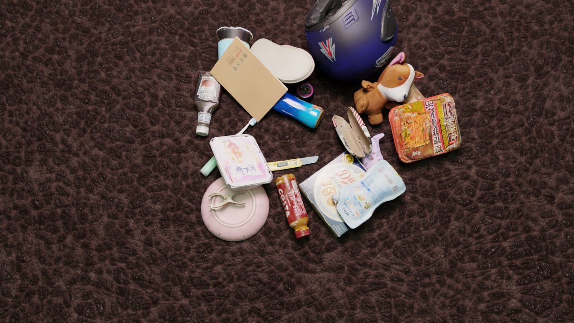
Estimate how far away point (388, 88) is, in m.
1.088
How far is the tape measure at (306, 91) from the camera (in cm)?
123.2
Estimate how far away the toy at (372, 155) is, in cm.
117.5
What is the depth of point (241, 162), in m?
1.105
